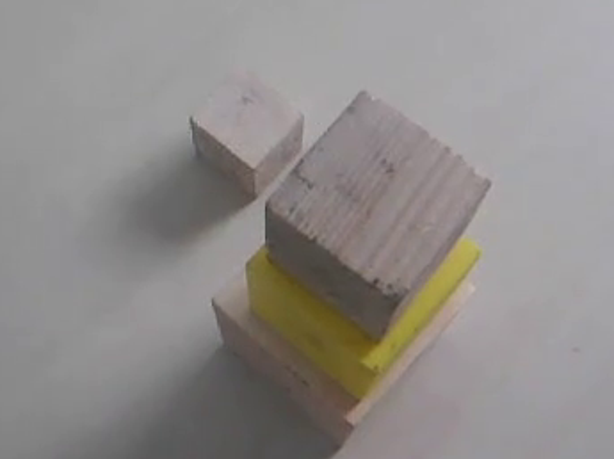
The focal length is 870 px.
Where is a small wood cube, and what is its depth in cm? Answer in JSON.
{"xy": [246, 132], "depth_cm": 42.0}
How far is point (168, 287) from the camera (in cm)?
43.8
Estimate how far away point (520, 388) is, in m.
0.446
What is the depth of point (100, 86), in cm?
45.8
